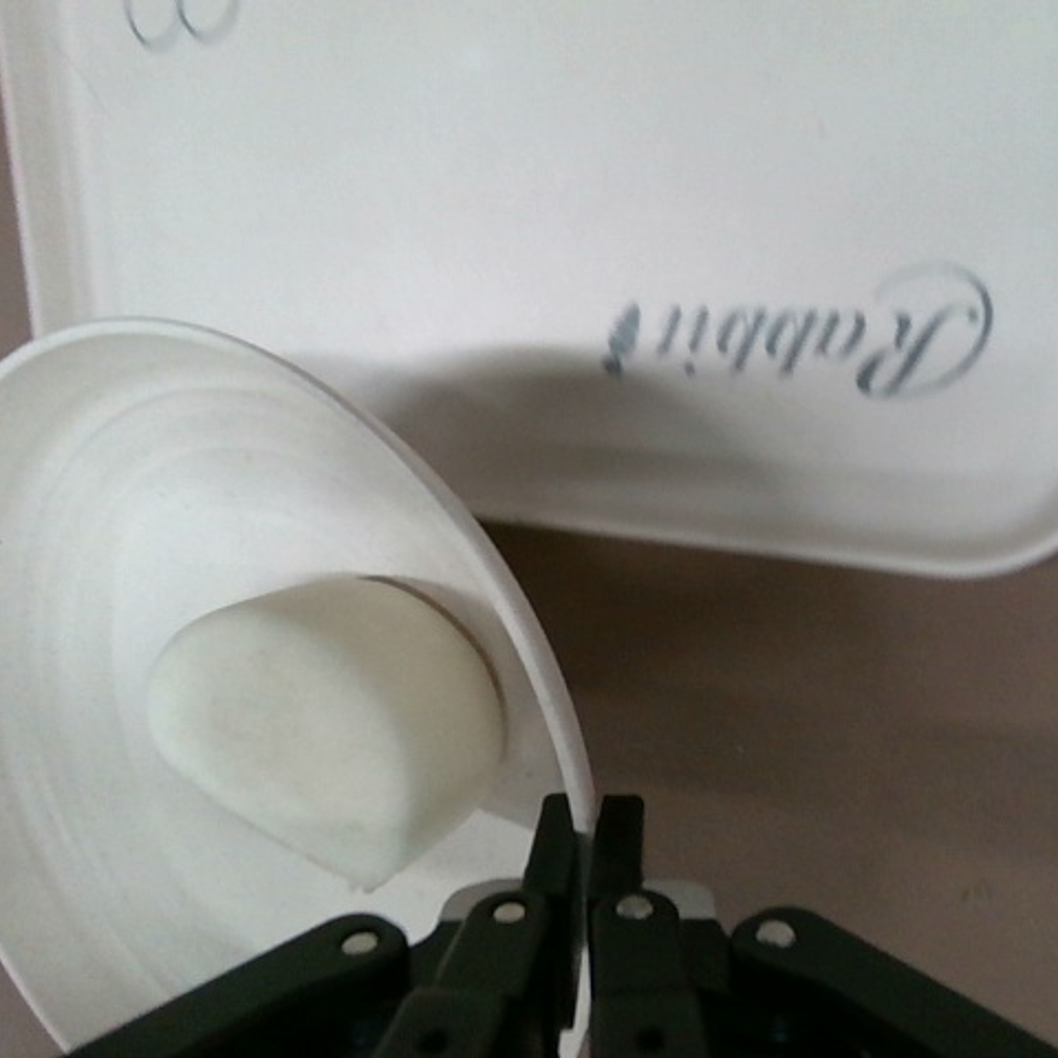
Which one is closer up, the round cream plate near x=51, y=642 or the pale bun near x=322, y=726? It's the pale bun.
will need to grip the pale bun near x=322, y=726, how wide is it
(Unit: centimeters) My estimate is 6.5 cm.
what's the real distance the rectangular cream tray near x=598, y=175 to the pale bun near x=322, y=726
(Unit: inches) Straight line: 5.3 in.
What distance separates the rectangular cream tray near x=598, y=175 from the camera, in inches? That's 7.8 in.
